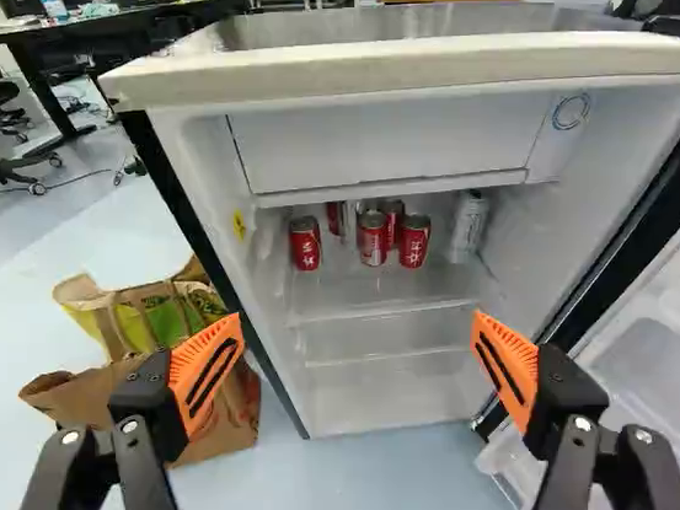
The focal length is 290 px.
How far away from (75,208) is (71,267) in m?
0.561

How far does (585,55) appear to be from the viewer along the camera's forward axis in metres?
0.191

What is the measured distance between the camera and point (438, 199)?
0.540m

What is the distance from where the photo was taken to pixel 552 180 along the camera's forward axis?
362mm

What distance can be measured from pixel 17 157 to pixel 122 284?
6.877 feet

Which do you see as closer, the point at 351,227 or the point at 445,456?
the point at 351,227

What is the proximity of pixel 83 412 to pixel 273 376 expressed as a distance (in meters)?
0.411

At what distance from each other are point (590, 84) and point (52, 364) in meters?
1.381

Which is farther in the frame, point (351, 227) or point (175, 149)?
point (351, 227)

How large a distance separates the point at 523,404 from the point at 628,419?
30.2 cm

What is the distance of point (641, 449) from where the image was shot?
3.50 inches

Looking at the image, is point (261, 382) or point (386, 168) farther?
point (261, 382)

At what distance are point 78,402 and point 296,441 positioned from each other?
17.99 inches

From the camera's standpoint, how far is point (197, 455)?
0.690 meters

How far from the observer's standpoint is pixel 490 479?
624 mm

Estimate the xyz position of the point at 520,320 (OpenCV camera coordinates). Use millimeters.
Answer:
(306, 110, 481)

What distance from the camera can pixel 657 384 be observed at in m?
0.262

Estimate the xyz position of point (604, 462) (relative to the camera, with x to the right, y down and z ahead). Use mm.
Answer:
(94, 74, 96)

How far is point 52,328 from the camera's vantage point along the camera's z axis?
1.032 m

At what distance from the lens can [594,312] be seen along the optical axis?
0.338 meters

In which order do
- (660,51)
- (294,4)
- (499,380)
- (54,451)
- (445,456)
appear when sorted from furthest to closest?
(294,4), (445,456), (660,51), (499,380), (54,451)

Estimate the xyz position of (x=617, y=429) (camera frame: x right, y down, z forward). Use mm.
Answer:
(307, 193, 301)

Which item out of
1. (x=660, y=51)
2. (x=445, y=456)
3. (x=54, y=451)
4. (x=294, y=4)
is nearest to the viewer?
(x=54, y=451)
